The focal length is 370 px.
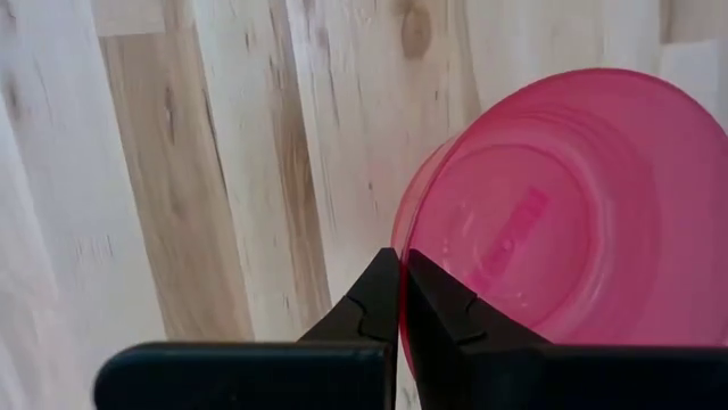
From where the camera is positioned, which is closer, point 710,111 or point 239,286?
point 239,286

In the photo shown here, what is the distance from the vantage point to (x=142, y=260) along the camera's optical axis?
18.5cm

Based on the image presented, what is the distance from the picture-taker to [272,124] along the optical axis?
0.188 meters

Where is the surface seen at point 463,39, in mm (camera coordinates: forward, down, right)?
(201, -93, 53)

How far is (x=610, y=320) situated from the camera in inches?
5.55

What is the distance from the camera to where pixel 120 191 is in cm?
17.9

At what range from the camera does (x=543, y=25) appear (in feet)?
0.683

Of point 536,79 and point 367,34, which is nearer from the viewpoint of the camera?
point 367,34

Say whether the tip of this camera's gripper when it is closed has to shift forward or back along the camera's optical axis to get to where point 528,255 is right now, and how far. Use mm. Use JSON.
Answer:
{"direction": "forward", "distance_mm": 36}

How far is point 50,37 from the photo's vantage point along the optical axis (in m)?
0.165

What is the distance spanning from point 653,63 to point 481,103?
11.7 cm

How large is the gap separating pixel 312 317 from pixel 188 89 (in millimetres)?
134

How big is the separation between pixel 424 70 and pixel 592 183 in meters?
0.104

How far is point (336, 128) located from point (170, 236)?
101 millimetres

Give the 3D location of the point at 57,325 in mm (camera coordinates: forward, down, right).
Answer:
(182, 58, -154)

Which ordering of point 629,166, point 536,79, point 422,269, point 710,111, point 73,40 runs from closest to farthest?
point 422,269, point 629,166, point 73,40, point 536,79, point 710,111

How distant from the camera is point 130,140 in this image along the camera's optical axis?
177 millimetres

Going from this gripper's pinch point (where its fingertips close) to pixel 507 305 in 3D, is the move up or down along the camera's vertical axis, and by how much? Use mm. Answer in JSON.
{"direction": "down", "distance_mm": 19}

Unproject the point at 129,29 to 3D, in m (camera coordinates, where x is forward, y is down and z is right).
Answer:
(0.171, -0.085, -0.111)

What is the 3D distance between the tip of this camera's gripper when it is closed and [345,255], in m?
0.098

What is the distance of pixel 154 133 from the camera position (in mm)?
179

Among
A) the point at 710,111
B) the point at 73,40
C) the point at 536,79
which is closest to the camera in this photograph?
the point at 73,40

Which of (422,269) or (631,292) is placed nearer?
(422,269)

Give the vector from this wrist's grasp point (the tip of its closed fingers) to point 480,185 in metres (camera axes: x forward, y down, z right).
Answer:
(0.029, -0.028, 0.033)

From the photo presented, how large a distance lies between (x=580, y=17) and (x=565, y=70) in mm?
31

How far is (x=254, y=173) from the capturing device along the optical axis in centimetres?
19.0
